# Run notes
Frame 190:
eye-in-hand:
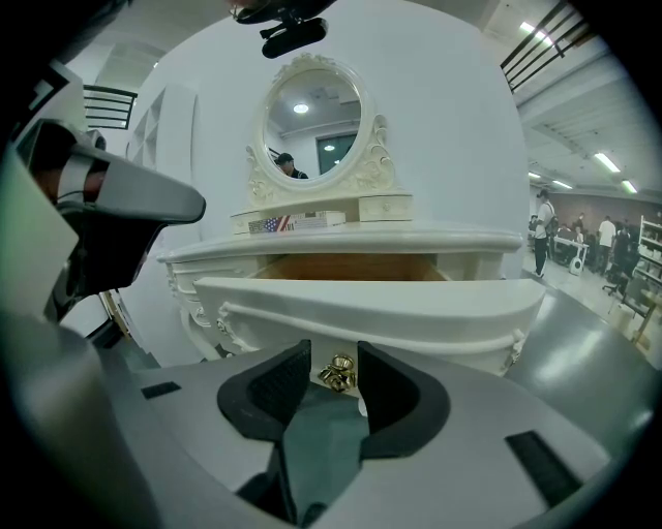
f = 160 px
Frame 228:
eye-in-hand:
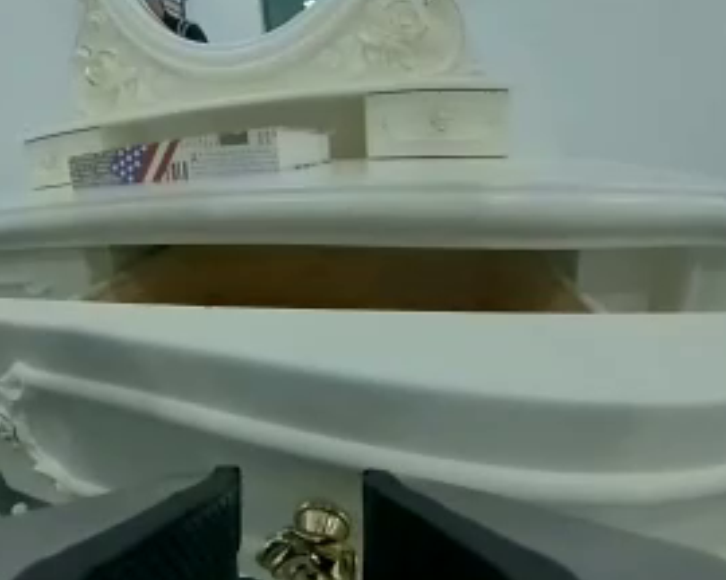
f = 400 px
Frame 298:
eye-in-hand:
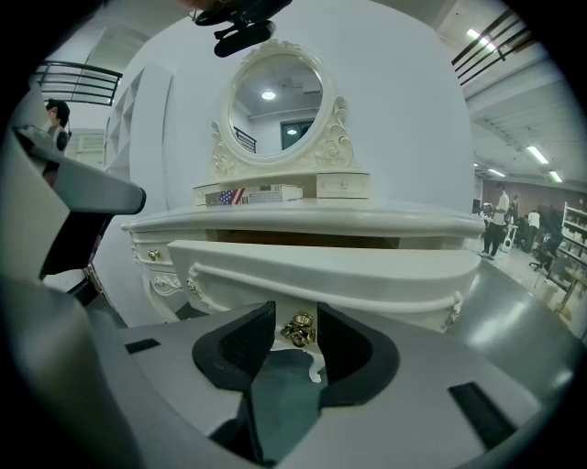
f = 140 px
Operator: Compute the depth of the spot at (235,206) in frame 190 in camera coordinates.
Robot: 28.2in
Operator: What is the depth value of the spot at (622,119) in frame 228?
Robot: 21.5in
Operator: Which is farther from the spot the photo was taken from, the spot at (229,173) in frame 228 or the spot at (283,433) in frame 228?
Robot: the spot at (229,173) in frame 228
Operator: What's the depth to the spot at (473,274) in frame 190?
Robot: 8.4in
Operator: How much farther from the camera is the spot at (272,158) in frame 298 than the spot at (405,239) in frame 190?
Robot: 13.5in
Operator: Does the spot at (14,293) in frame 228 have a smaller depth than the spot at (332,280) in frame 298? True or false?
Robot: false
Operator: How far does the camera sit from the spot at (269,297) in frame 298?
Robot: 4.5in
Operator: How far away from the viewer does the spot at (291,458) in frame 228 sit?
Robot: 4.3in
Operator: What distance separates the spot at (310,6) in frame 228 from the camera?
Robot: 19.7in
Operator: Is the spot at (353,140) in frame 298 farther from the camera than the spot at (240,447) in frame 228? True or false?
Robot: true
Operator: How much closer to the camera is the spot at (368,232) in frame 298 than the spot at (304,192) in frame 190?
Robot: 18.2in
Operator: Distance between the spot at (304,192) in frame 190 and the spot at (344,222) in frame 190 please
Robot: 10.2in
